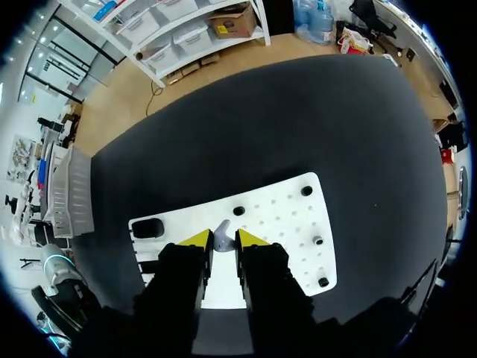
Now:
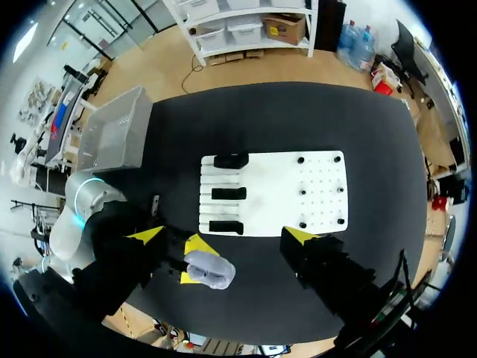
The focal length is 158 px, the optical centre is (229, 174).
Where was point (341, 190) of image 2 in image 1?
[320, 240]
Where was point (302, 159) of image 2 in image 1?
[240, 208]
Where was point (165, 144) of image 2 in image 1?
[103, 205]
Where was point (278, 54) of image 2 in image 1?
[234, 52]
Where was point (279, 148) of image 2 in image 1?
[207, 195]
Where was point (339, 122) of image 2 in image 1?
[302, 118]
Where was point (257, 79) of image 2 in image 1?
hidden
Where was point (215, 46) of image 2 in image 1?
[167, 64]
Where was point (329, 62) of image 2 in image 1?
[291, 44]
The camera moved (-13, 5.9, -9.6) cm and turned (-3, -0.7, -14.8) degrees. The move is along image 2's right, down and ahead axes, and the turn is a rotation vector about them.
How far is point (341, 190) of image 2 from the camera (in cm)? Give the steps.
In image 1: (320, 240)
Lens distortion: too large to triangulate
Estimated depth ≈ 24.1 cm
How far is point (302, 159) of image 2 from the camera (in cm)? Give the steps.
In image 1: (240, 208)
Lens distortion: too large to triangulate
Estimated depth ≈ 26.9 cm
